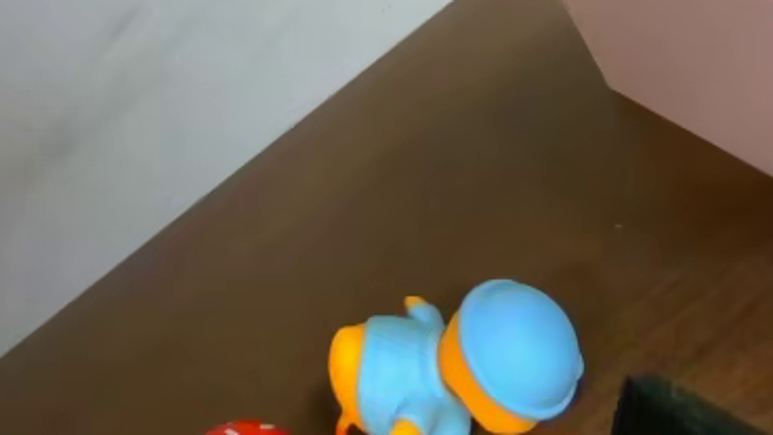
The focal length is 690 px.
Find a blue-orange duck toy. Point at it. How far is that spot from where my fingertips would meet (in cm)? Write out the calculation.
Where the fingertips would meet: at (289, 413), depth ~ 9.5 cm
Blue-orange duck toy: at (427, 373), depth ~ 27.7 cm
Ahead = object depth - fingertip depth = 27.7 - 9.5 = 18.2 cm
Right of the fingertips ~ 5.4 cm
Down from the fingertips ~ 4.8 cm
Total distance = sqrt(ahead**2 + right**2 + down**2) = sqrt(18.2**2 + 5.4**2 + 4.8**2) = 19.6 cm
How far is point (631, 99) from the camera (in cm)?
37.1
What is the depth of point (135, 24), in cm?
58.1
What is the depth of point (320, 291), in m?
0.428
